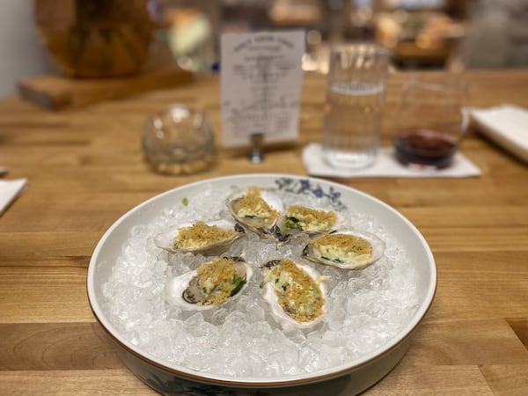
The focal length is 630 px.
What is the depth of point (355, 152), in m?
0.707
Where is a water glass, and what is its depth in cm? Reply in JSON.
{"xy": [354, 105], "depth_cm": 69.0}
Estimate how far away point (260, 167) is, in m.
0.714
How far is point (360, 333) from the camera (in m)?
0.462
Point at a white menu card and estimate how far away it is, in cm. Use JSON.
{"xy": [260, 85], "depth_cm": 70.5}
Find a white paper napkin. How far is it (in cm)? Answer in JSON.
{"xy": [385, 166], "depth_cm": 70.6}
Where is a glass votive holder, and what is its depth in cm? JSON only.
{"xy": [179, 141], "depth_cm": 73.8}
